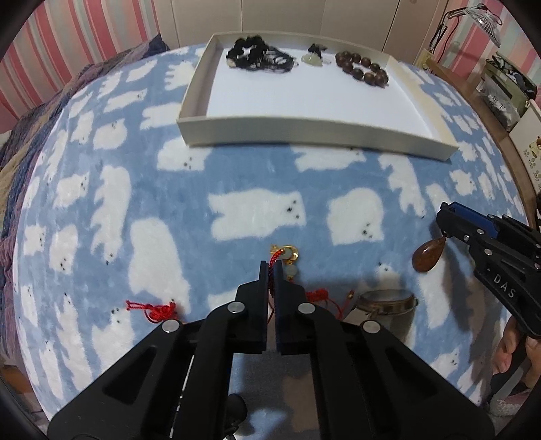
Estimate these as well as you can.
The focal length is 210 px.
shallower of pixel (409,263) and pixel (288,369): Pixel (288,369)
camera proximity pixel (122,256) vs pixel (221,330): Pixel (221,330)
pixel (280,283) observed depth: 9.4 cm
viewer distance to pixel (133,293): 13.0 cm
